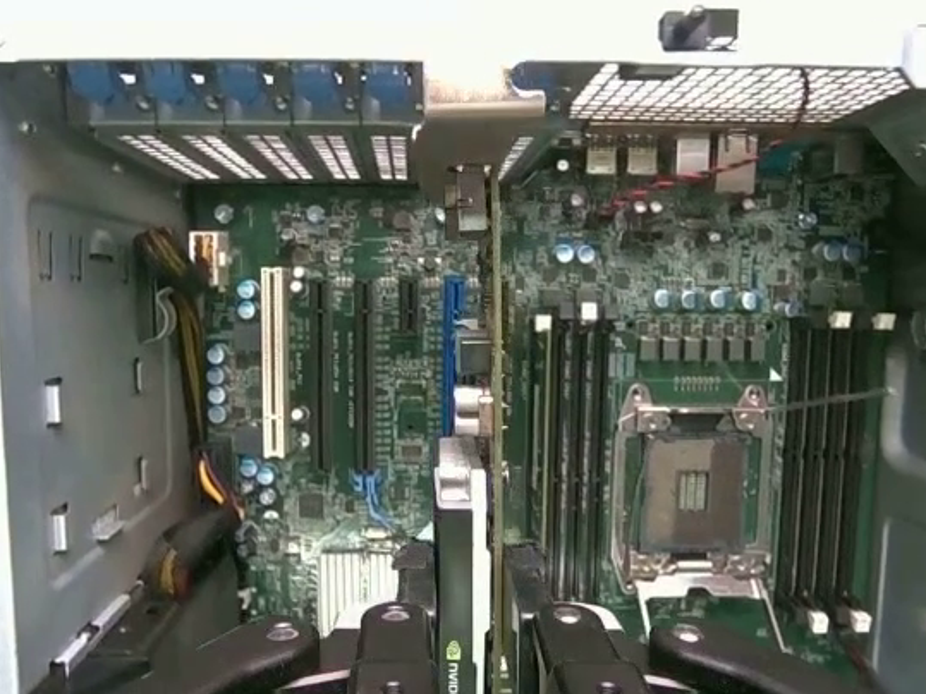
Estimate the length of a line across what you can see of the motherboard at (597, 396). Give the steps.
Physical size ≈ 31.7 cm
Edges: (208, 383), (876, 407)
Size in pixels = √((876 - 208)² + (407 - 383)²) = 668 px
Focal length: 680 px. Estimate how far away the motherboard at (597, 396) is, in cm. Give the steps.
Distance from the camera = focal length × physical size / size in pixels = 680 × 31.7 / 668 = 32.3 cm
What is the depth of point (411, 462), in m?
0.32
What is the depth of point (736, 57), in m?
0.16
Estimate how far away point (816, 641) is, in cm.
32.9
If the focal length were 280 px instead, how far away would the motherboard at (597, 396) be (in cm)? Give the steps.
Distance from the camera = focal length × physical size / size in pixels = 280 × 31.7 / 668 = 13.3 cm
